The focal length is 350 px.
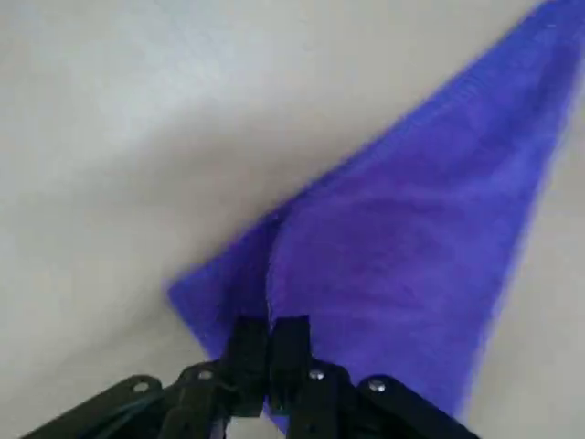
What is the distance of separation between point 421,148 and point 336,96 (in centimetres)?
5.4

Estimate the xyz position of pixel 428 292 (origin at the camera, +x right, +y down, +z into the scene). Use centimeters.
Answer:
(8.1, 4.2, 21.4)

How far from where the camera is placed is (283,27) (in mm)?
164

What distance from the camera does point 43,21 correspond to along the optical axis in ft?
0.478

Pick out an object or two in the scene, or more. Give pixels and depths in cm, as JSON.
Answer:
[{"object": "towel", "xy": [402, 238], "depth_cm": 20.1}]

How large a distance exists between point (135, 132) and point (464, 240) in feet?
0.617

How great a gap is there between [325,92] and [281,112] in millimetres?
25

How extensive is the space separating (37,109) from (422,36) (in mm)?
184

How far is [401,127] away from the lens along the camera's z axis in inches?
7.32

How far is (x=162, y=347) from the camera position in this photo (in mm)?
192

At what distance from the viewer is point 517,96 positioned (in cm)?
19.2

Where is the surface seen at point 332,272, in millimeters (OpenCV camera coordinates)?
(21, 27, 197)

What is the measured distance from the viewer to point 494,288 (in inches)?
8.79

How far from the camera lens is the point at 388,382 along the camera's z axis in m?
0.099

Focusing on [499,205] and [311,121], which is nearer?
[311,121]

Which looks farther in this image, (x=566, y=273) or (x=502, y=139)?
(x=566, y=273)

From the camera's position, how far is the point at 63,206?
0.165 meters

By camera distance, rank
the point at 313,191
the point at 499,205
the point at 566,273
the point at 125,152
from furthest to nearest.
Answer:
the point at 566,273
the point at 499,205
the point at 313,191
the point at 125,152
